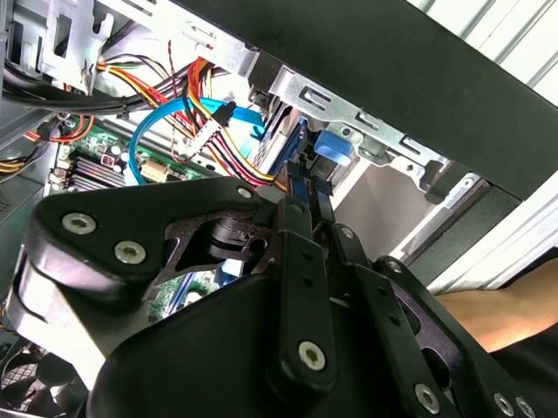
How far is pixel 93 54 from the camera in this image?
9.02 inches

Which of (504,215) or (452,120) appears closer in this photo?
(452,120)

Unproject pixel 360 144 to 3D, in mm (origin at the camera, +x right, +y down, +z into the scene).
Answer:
(38, -29, 157)

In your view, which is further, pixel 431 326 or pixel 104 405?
pixel 431 326

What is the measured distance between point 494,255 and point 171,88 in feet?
1.31

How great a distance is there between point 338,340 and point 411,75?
0.10m

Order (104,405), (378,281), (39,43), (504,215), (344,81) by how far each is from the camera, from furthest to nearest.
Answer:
(39,43), (504,215), (344,81), (378,281), (104,405)

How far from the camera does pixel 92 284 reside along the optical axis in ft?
0.21

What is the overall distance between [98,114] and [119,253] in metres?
0.21

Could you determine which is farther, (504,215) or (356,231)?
(356,231)

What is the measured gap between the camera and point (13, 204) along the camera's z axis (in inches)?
12.47

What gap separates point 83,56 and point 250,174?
0.16 metres

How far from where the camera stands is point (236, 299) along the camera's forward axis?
7.8 cm

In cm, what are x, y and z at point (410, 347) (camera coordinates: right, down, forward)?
(3.0, 3.2, 7.8)

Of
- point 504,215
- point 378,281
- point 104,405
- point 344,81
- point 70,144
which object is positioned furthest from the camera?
point 70,144

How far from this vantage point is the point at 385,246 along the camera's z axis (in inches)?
8.00

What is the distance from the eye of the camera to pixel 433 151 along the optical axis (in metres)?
0.14

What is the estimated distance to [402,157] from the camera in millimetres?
159

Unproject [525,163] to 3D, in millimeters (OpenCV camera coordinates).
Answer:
(104, -18, 143)

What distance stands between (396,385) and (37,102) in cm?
23.5

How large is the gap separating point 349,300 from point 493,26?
28.9 cm

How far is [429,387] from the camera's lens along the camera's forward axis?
69 mm

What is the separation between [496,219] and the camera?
0.16 metres
